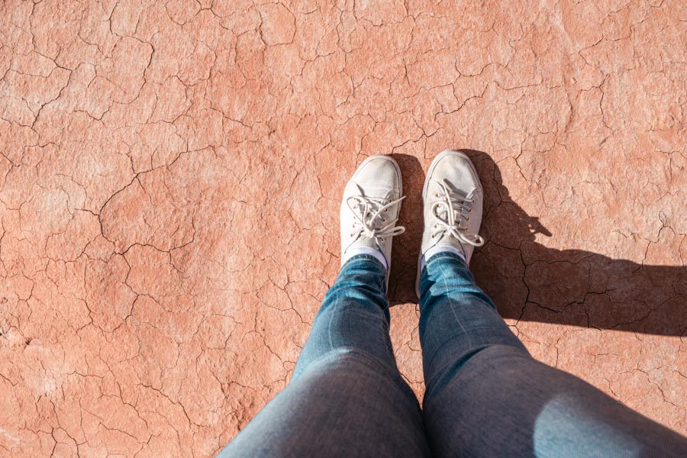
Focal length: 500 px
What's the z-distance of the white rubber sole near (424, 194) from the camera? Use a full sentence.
Looking through the camera, the white rubber sole near (424, 194) is about 81.0 centimeters away.
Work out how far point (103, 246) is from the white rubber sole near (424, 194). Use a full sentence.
A string stretched from point (103, 246) to the white rubber sole near (424, 194) would measure 54.4 centimeters.
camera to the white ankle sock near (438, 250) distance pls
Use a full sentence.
The scene depth at the white ankle sock near (438, 250) is 76.6 centimeters.
